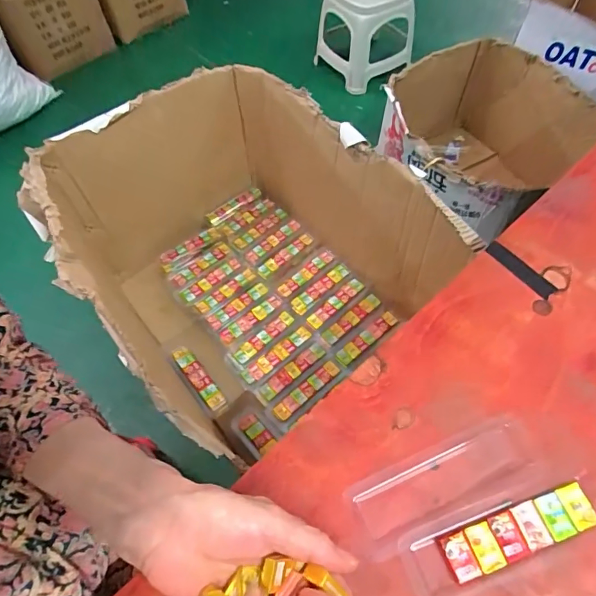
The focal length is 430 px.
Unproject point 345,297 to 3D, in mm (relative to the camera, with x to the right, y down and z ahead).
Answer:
(85, -1, 762)

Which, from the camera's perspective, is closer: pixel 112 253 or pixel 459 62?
pixel 112 253

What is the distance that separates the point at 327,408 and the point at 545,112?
1347 millimetres

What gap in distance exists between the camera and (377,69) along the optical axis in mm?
1700

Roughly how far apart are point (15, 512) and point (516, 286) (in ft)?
1.413

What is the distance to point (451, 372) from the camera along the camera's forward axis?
0.331 m

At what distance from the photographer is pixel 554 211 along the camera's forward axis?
41.0 centimetres

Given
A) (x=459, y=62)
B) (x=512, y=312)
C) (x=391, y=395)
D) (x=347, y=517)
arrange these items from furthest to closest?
(x=459, y=62)
(x=512, y=312)
(x=391, y=395)
(x=347, y=517)

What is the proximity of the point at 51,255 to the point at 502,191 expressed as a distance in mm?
936

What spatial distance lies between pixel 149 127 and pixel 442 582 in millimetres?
686

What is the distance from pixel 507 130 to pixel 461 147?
0.523 ft

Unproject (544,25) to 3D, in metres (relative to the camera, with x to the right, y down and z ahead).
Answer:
(0.737, -0.814, 1.275)

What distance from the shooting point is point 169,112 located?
2.194 feet

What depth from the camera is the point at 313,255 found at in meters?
0.827

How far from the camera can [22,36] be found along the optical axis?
1.539 m

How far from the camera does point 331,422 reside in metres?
0.316

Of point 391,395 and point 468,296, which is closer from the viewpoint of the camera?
point 391,395

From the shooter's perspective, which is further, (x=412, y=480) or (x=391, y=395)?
(x=391, y=395)

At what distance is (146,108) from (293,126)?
0.748 feet

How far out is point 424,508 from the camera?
0.930 feet

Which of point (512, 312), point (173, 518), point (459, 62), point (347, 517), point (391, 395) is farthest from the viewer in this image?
point (459, 62)

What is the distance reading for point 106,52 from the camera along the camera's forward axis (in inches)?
73.14

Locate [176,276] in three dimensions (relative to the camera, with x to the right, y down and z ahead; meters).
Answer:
(-0.224, -0.040, 0.785)
